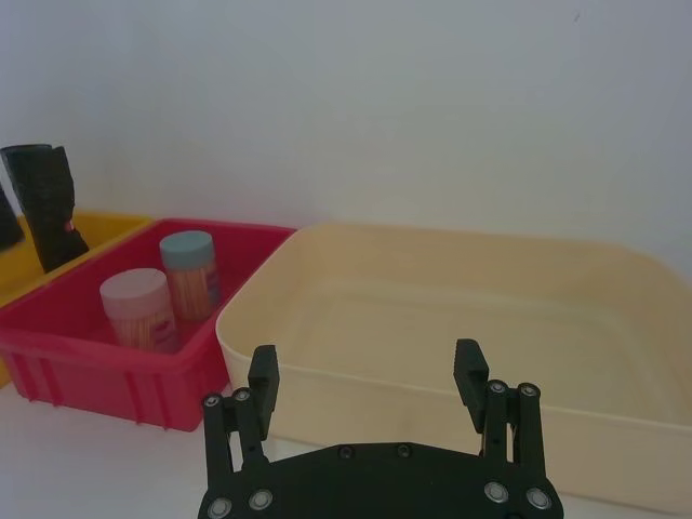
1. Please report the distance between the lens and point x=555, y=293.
approx. 44.1 centimetres
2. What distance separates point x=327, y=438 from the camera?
approx. 28.2 centimetres
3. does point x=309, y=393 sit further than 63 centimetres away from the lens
no
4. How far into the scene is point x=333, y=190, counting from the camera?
approx. 49.1 centimetres
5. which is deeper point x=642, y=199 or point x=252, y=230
point x=252, y=230
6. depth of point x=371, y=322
approx. 43.0 centimetres
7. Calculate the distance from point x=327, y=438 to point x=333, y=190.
approx. 28.9 centimetres
